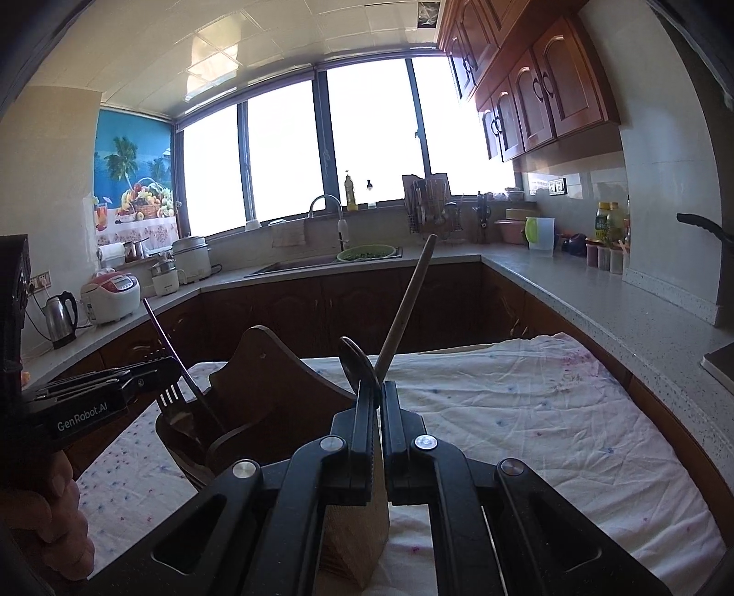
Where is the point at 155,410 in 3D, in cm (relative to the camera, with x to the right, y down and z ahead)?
(-39.2, 17.2, 37.5)

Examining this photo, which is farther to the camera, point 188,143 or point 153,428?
point 188,143

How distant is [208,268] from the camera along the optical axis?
1.69 meters

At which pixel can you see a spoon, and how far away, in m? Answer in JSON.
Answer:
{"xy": [356, 360], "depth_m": 0.124}

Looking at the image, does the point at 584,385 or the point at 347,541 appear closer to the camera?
the point at 347,541

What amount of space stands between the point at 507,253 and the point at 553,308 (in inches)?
25.85

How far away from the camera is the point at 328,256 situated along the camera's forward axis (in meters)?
1.66

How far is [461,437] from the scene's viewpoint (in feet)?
0.94

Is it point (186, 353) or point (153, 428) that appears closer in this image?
point (153, 428)

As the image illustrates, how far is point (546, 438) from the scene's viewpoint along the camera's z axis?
25.1 cm

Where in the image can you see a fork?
[169,398]

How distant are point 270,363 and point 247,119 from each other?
2.38m

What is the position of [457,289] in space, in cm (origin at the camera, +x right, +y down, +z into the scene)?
(37.0, -10.9, 120.1)

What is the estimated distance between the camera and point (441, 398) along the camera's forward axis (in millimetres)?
363

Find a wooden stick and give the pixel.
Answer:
[411,298]

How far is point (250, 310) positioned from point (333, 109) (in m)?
1.52

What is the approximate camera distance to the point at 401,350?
133.5 cm

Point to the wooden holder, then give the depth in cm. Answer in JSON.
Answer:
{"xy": [266, 367], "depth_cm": 16.5}

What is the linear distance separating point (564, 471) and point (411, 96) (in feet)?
7.10

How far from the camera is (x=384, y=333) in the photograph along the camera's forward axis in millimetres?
1314

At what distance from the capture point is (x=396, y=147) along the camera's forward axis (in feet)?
5.53
